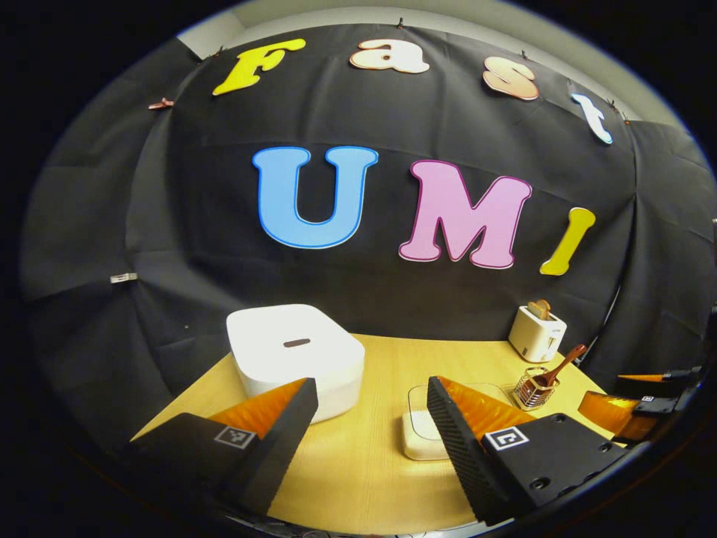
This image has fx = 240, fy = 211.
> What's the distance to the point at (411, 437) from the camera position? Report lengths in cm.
33.5 centimetres
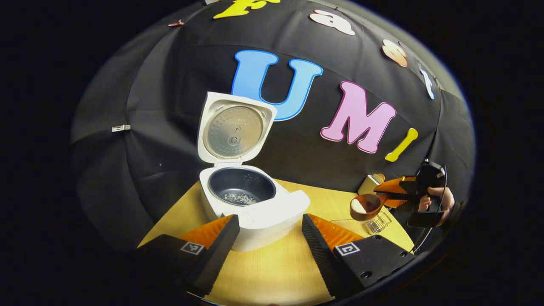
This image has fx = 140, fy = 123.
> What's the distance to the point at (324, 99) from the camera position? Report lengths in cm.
46.1 centimetres
